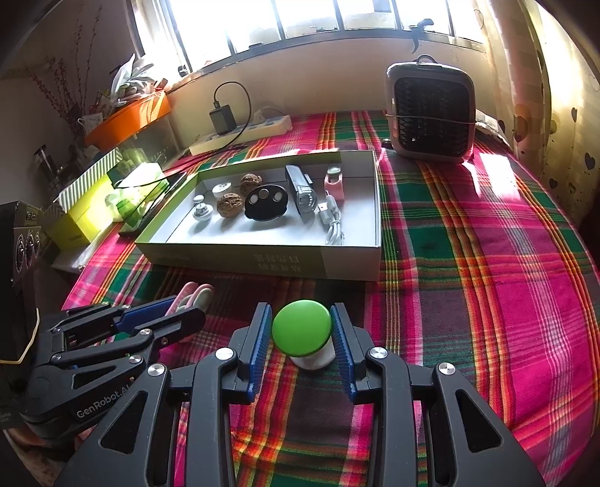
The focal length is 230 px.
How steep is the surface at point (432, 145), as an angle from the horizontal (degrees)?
89
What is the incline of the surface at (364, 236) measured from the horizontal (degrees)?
1
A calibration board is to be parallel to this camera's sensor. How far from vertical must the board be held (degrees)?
44
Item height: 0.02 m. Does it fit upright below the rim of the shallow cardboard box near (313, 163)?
Yep.
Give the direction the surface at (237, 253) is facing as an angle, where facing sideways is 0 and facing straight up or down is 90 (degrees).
2
